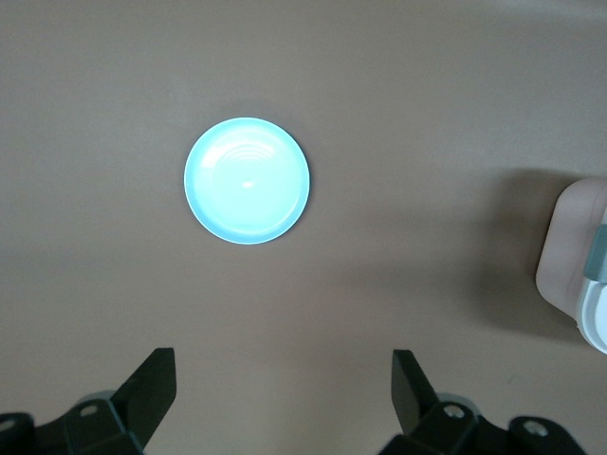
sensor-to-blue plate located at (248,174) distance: 54.9 centimetres
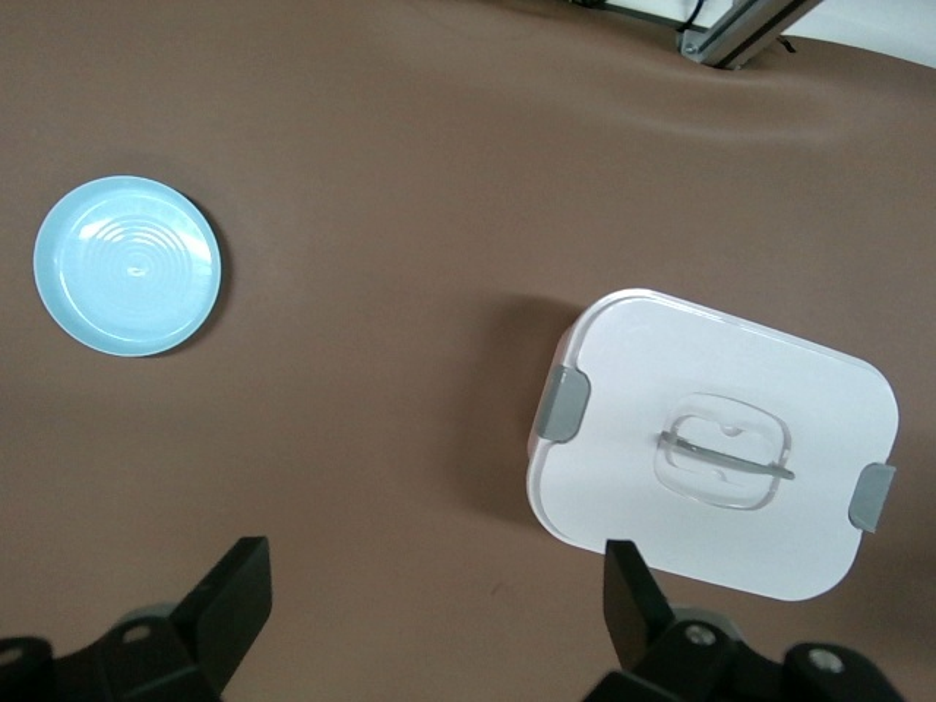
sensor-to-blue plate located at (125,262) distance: 59.1 centimetres
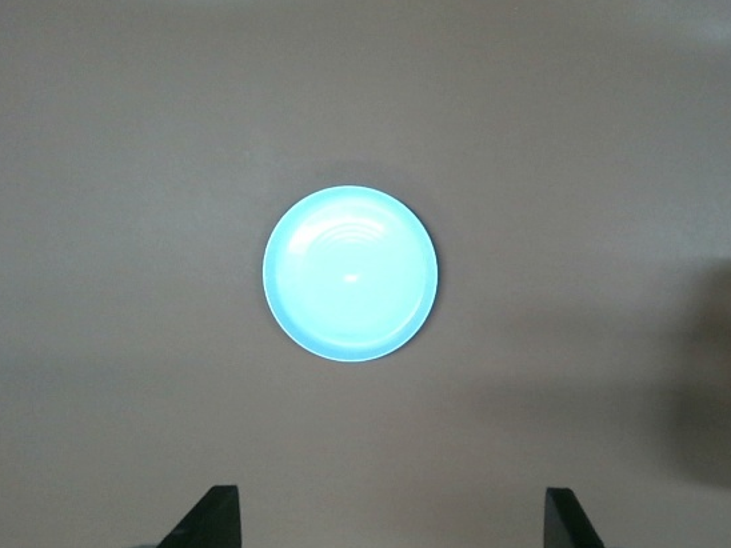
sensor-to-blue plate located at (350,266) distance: 55.5 centimetres
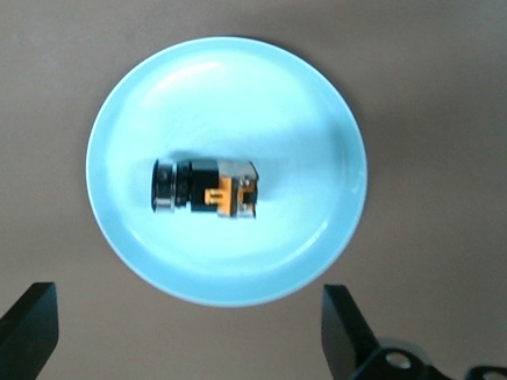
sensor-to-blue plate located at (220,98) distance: 29.6 centimetres
